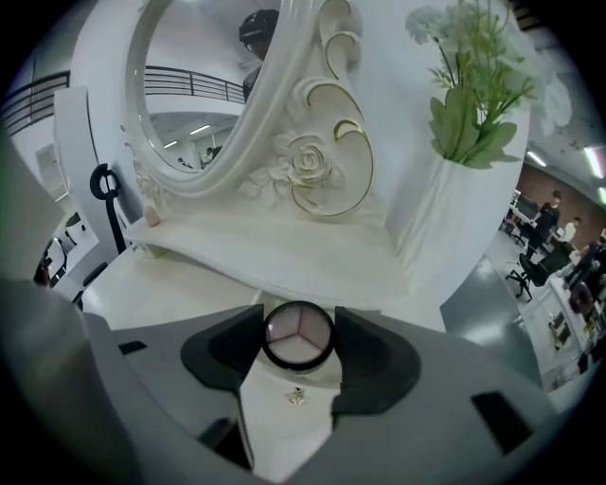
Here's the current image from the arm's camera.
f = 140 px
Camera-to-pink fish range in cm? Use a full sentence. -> I can't tell, because I don't see any pink fish.
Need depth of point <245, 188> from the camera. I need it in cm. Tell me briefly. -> It's roughly 22.6cm from the lens.
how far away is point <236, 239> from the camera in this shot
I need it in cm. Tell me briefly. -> I'd say 21.4cm.
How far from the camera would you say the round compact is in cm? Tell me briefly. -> Roughly 7.7cm from the viewpoint.
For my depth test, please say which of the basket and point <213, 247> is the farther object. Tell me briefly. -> I can't find the basket in this picture.
